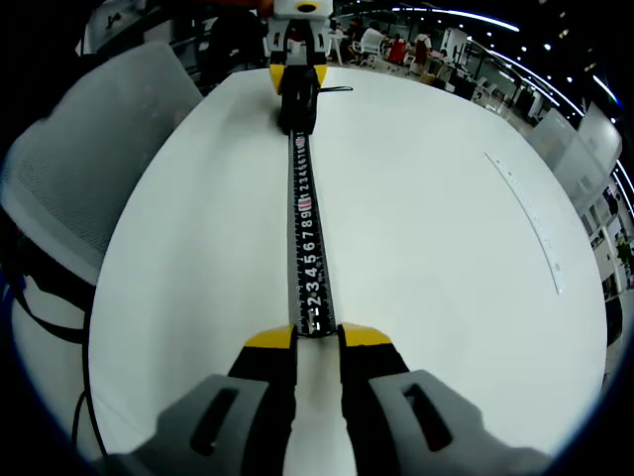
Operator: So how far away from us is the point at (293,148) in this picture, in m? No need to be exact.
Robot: about 0.21 metres
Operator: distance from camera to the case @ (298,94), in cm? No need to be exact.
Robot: about 21 centimetres
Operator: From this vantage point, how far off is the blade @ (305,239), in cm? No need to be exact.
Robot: about 15 centimetres
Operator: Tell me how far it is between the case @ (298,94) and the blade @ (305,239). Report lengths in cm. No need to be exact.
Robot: about 18 centimetres
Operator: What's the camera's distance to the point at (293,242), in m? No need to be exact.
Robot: about 0.15 metres
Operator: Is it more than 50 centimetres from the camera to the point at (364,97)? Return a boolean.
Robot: false
